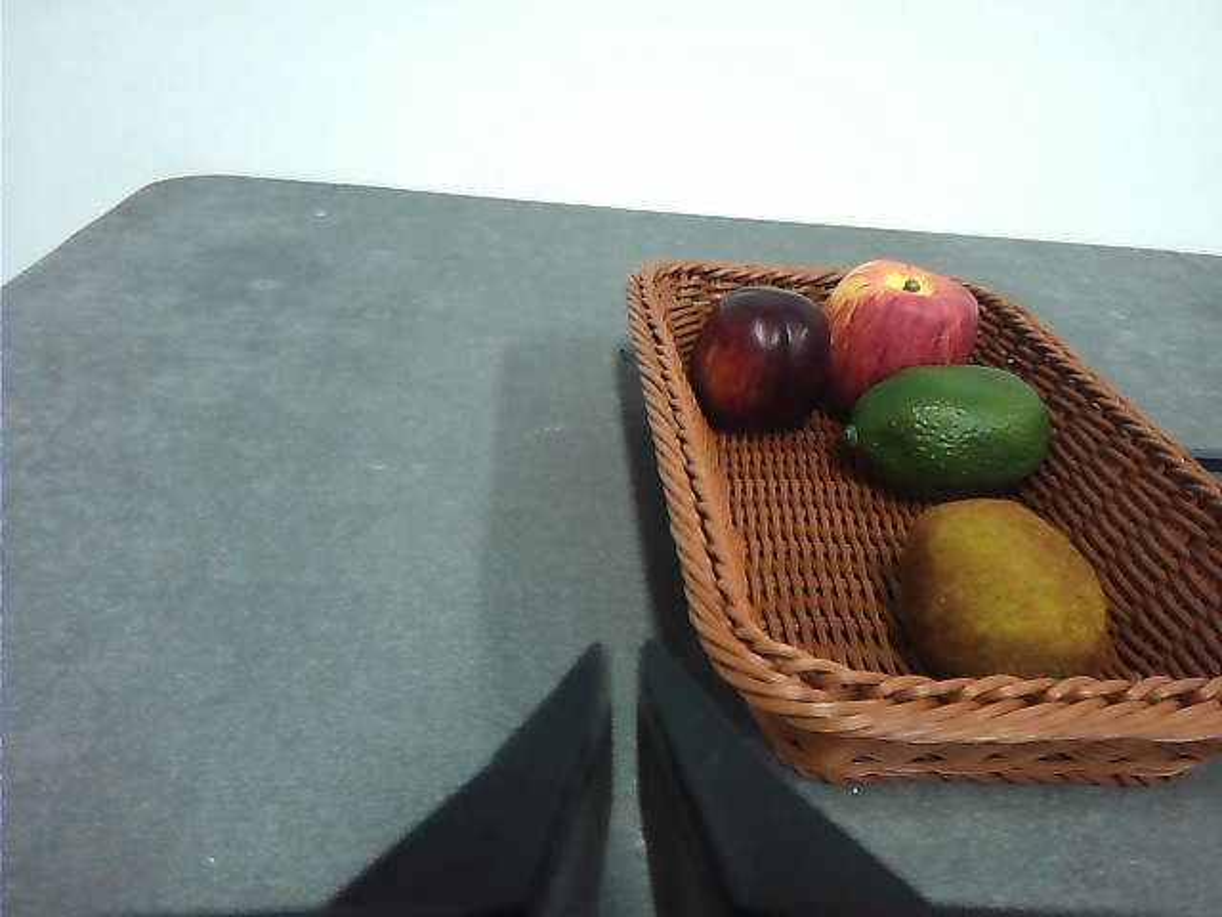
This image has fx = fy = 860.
Moving the red fruit at (760,344) toward the green fruit at (961,428): is that a move to the left or to the right in this view? right
Could you work out how the brown wicker basket at (787,535) must move to reach the green fruit at (961,428), in terms of the camera's left/right, up/down and forward/back? right by 0.068 m / up by 0.042 m / forward by 0.002 m
Would a finger opening of 0.1 m be too small for the red fruit at (760,344)? nope
In the image, going from the brown wicker basket at (787,535) to the red fruit at (760,344), is the direction up or down? up
